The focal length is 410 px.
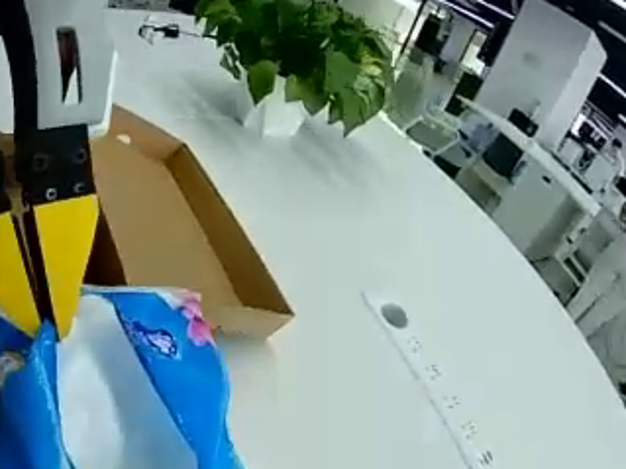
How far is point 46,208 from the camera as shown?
10.2 cm

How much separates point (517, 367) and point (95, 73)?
2.095 feet

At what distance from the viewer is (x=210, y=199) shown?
47.1 centimetres

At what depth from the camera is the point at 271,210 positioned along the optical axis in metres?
0.58

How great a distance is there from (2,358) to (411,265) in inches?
22.96

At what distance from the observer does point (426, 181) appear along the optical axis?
96.0cm

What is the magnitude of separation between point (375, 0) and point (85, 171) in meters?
7.25

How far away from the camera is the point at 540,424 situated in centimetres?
49.0

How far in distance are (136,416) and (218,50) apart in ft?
4.27

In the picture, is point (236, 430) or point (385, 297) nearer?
point (236, 430)

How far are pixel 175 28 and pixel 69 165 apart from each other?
133.9cm

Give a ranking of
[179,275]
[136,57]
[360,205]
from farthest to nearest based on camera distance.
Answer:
[136,57]
[360,205]
[179,275]

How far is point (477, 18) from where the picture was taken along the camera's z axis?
17.212 feet

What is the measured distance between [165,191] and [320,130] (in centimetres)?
52.7

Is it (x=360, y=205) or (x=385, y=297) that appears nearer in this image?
(x=385, y=297)

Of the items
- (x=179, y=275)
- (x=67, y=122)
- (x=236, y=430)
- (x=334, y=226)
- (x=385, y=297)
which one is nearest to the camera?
(x=67, y=122)

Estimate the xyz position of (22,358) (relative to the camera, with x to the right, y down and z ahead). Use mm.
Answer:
(-88, 36, 100)

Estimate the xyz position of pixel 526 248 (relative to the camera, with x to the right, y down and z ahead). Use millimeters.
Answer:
(1618, 27, 2814)

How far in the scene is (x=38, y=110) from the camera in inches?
3.89

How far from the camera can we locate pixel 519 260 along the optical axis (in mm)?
878

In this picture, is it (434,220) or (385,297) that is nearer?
(385,297)

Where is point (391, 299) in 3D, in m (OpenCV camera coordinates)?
(0.105, 0.081, 0.538)

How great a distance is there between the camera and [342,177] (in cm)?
76.0
